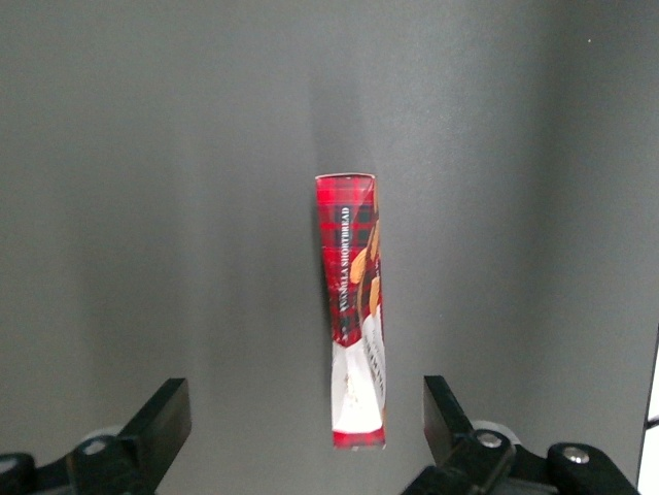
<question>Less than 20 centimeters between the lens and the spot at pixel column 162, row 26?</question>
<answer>no</answer>
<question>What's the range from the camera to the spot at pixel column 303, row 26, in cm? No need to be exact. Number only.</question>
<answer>36</answer>
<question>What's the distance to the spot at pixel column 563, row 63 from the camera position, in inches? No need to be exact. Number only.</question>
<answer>14</answer>
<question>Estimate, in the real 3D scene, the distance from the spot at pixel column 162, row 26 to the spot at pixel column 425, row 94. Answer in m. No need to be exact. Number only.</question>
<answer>0.25</answer>
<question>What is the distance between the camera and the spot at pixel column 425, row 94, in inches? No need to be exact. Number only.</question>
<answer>14</answer>
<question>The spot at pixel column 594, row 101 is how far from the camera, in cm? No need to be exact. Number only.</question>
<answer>35</answer>
